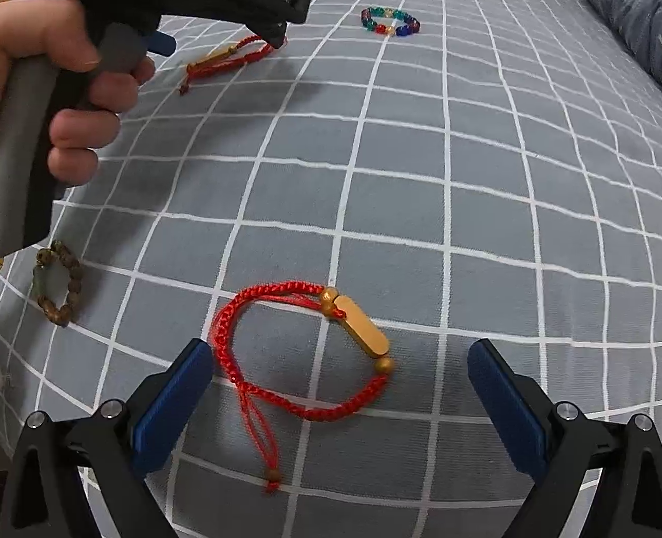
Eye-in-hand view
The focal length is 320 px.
(1) How far does the camera sit from the point at 270,126? (Unit: millimeters) No need to be exact.
Solution: Around 168 millimeters.
(2) Measure how far the point at 500,332 and the point at 349,254 are from each other. (Unit: millimeters) No need to be exact.
Solution: ~76 millimeters
(3) Is the point at 224,66 less than 400 millimeters from the camera? (Y/N)
Solution: Y
(4) Give me the range from the camera to the point at 196,190. (Unit: millimeters) No need to be exact.
Solution: 154 millimeters, roughly.
(5) the depth at the point at 500,332? (Unit: millimeters) No need to be exact.
Solution: It's 121 millimeters away.
(6) Give an estimate of the distance between the point at 224,66 and the point at 527,244. (Unit: millimeters) No need to be exact.
Solution: About 239 millimeters apart.
(7) For the point at 194,424 and the point at 527,244, whose distance to the camera is larger?
Solution: That's the point at 527,244.
(8) Compute the norm of the vector from the point at 270,126 to the point at 194,424. (Unit: millimeters) No need to be exact.
Solution: Straight line: 159 millimeters.
